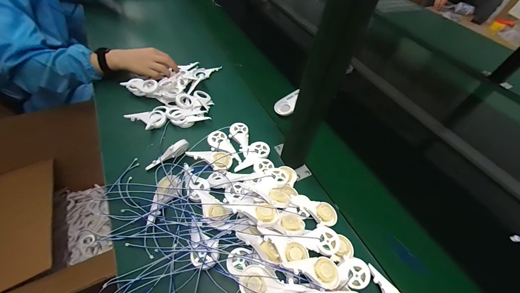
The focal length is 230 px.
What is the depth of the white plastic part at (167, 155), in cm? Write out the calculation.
Edges: (145, 169), (188, 142)
Physical size ≈ 10.4 cm
Size in the image = √((188 − 145)² + (169 − 142)²) = 51 px
Distance = focal length × physical size ÷ size in the image = 230 × 10.4 ÷ 51 = 46.9 cm
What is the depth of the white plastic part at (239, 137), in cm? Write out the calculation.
Edges: (244, 123), (244, 156)
Physical size ≈ 7.5 cm
Size in the image = 156 − 123 = 33 px
Distance = focal length × physical size ÷ size in the image = 230 × 7.5 ÷ 33 = 52.3 cm
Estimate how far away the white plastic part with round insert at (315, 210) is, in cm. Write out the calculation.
Edges: (291, 202), (337, 218)
Physical size ≈ 9.1 cm
Size in the image = √((337 − 291)² + (218 − 202)²) = 49 px
Distance = focal length × physical size ÷ size in the image = 230 × 9.1 ÷ 49 = 42.7 cm
